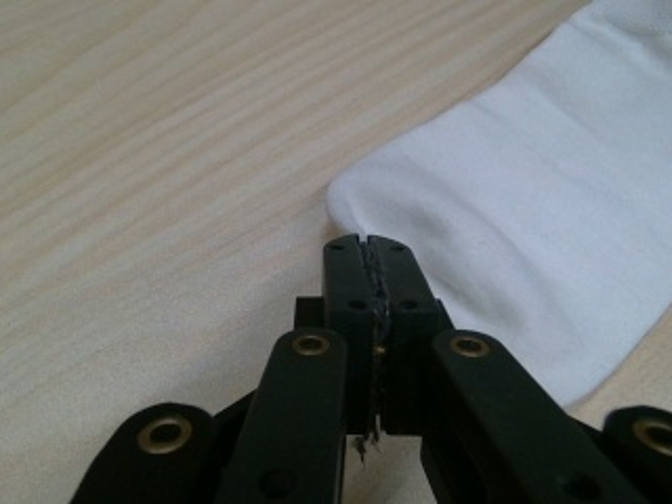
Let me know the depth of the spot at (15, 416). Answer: about 0.100 meters
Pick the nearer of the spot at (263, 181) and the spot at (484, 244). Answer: the spot at (484, 244)
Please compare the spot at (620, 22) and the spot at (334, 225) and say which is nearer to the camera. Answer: the spot at (334, 225)
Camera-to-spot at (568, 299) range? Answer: about 0.123 meters
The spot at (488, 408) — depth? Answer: about 0.057 meters
